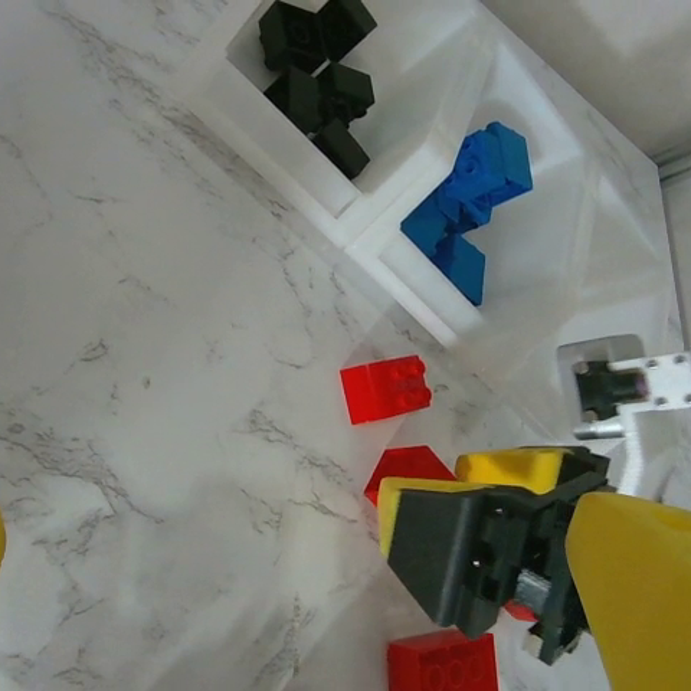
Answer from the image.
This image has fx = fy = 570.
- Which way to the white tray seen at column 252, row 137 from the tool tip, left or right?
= left
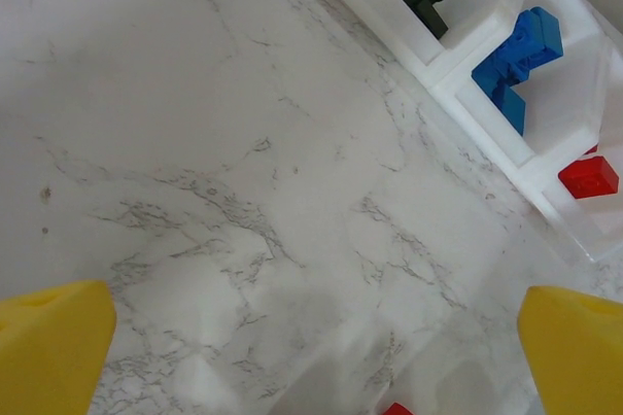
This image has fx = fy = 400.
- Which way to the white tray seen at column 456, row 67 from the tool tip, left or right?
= right
